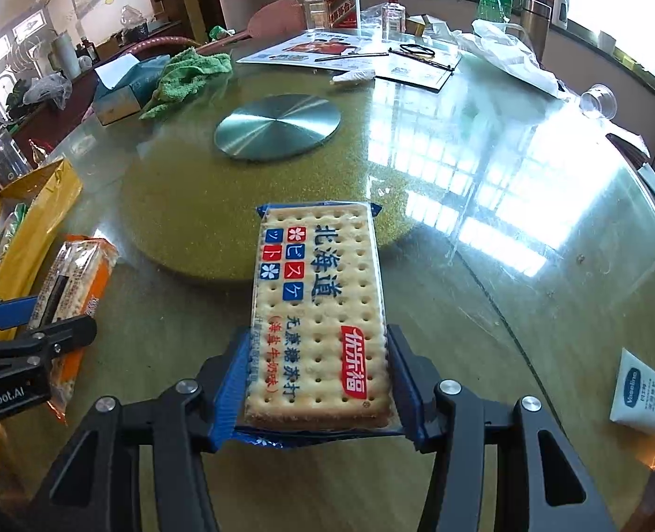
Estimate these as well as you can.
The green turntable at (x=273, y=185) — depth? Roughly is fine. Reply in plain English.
8 inches or so.
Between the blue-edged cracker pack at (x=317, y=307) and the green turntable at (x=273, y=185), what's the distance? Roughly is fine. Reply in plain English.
It's about 5 inches.
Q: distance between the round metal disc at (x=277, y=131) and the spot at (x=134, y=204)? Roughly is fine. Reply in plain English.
6 inches or so.
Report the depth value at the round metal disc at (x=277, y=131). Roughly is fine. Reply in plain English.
Its depth is about 9 inches.
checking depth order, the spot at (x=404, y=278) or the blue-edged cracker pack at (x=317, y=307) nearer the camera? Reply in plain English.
The blue-edged cracker pack at (x=317, y=307) is in front.
